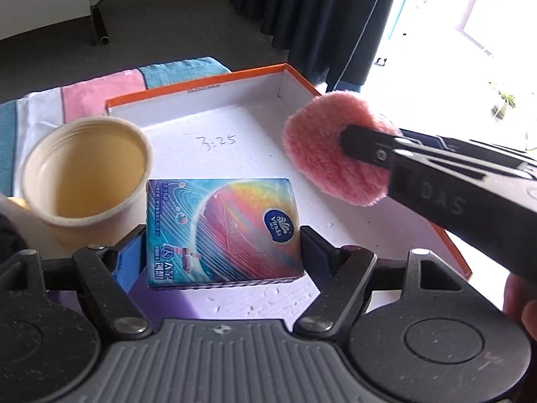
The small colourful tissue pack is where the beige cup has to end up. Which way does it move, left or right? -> right
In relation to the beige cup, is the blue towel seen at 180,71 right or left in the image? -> right
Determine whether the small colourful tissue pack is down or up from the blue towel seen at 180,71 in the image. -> down
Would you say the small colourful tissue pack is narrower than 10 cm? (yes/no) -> Yes
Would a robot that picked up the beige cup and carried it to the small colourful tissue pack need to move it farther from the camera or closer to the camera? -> closer
